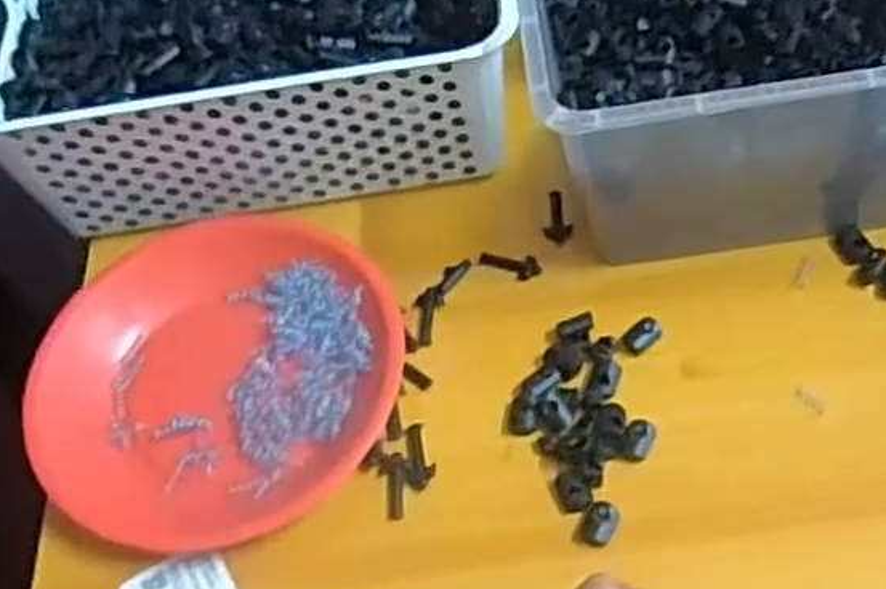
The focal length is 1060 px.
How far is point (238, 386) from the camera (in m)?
0.547
